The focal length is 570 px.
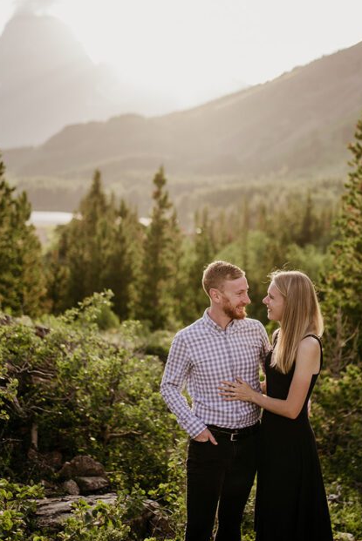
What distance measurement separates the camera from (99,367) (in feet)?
26.8

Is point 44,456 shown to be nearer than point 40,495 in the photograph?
No

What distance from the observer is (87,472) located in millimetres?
7584

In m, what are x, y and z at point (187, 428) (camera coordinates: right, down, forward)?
(0.06, 1.26, 4.66)

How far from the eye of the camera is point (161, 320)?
3970cm

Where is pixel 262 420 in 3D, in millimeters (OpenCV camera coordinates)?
(696, 1280, 4931)

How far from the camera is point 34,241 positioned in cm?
4651

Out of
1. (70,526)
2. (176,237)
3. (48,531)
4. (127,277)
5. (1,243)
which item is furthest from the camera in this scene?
(176,237)

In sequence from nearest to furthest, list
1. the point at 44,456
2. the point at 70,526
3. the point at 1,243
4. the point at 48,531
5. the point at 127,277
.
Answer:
the point at 70,526
the point at 48,531
the point at 44,456
the point at 1,243
the point at 127,277

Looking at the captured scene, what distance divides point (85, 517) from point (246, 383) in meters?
2.32

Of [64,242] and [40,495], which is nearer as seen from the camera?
[40,495]

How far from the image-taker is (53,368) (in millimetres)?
8779

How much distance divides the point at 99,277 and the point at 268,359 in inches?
1363

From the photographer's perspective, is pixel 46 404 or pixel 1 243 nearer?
pixel 46 404

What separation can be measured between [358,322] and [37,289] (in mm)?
20309

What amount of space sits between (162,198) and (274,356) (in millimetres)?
37679

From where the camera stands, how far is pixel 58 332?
8.83 m

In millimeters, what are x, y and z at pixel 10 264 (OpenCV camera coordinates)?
(-8624, -325, 29700)

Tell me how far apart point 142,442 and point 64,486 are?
1.43 metres

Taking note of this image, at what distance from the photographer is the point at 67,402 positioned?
8.47 metres

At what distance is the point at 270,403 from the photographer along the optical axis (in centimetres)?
463

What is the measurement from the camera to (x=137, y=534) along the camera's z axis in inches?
256

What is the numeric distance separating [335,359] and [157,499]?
22.5 ft
